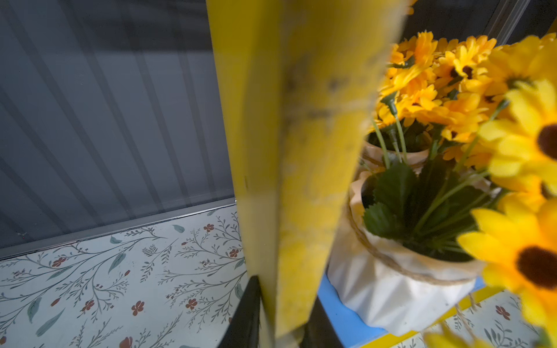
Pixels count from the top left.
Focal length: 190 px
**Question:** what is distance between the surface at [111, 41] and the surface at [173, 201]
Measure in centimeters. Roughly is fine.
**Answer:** 27 cm

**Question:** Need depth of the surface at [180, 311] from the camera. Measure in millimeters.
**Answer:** 273 mm

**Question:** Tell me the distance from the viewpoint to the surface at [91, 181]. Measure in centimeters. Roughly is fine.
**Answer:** 34 cm

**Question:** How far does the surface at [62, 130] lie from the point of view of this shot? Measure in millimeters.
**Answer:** 286 mm

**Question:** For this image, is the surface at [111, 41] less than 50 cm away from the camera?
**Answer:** yes

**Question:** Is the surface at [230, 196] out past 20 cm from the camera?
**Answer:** yes

